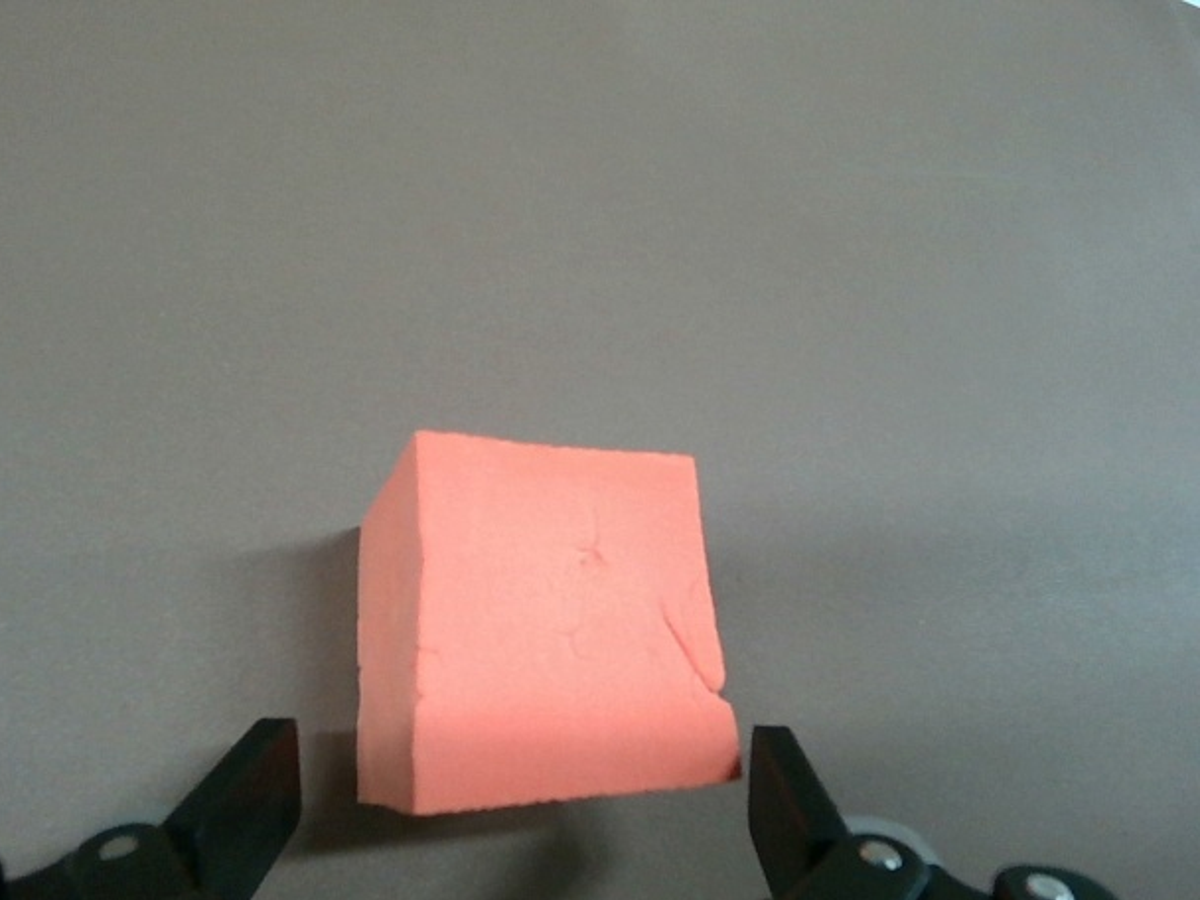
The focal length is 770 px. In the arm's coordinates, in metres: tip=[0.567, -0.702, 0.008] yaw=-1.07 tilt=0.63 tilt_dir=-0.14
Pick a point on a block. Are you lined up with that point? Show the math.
Block: pixel (539, 650)
Going straight down, the gripper lands at: (526, 771)
Gap right in the picture ≈ -0.015 m
Gap up in the picture ≈ 0.016 m
Picture right, in the arm's axes = (cos(yaw), sin(yaw)) = (cos(-1.07), sin(-1.07)) = (0.480, -0.877)
Picture up, in the arm's axes = (-sin(yaw), cos(yaw)) = (0.877, 0.480)
Move = gap right × picture right + gap up × picture up = -0.015 × (0.480, -0.877) + 0.016 × (0.877, 0.480) = (0.007, 0.021) m
Target = tip + move = (0.567, -0.702) + (0.007, 0.021) = (0.574, -0.681) m
Length of the move = √(0.007² + 0.021²) = 0.022 m
Lined up (within 0.02 m)? 0.022 ≥ 0.02, so no
